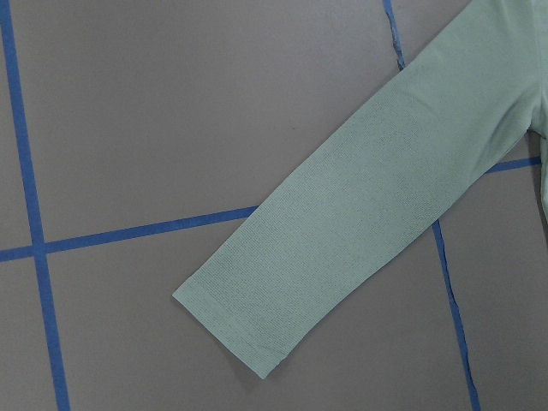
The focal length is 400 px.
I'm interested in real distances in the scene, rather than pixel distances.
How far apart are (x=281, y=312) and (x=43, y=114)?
11.57 inches

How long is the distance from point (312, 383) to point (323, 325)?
5.7 centimetres

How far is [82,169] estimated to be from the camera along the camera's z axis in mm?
372

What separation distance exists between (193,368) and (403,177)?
29.5 centimetres

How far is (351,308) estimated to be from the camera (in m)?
0.414

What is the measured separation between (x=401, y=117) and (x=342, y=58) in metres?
0.093

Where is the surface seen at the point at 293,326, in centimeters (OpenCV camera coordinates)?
(1.9, 11.8, 39.6)

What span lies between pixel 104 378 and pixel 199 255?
0.136 m

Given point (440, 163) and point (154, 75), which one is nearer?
point (154, 75)

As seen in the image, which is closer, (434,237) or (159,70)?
(159,70)

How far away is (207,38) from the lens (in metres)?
0.413

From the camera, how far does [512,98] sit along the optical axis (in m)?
0.490

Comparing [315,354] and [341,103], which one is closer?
[315,354]

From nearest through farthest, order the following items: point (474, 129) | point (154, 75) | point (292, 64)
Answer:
point (154, 75)
point (292, 64)
point (474, 129)

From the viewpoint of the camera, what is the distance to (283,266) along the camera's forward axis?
15.82 inches

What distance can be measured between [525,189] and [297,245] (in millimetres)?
294

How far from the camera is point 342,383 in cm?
40.3

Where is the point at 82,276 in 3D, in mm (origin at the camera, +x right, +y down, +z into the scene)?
(-174, 62, 362)

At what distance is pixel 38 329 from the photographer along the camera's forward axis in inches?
13.74

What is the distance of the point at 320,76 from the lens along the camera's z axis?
0.437 meters

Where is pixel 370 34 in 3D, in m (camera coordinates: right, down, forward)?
(0.110, -0.199, 0.456)

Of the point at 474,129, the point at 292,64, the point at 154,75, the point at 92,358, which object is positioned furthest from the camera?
the point at 474,129

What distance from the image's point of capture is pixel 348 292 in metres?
0.413
